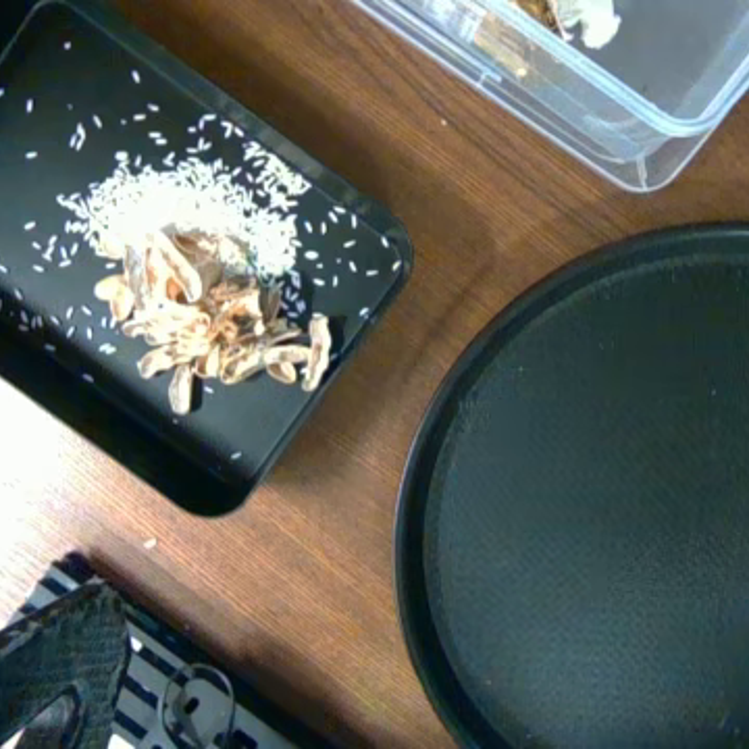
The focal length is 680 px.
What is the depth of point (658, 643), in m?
0.392
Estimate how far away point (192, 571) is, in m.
0.395
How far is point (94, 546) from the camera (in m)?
0.395
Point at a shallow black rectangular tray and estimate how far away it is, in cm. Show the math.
Pixel: (21, 69)
Edges: (3, 375), (212, 86)
Size in pixels = √((212 - 3)² + (375 - 86)²) = 357 px
Real size ≈ 19.7 cm
Depth = focal length × real size / size in pixels = 680 × 19.7 / 357 = 37.5 cm
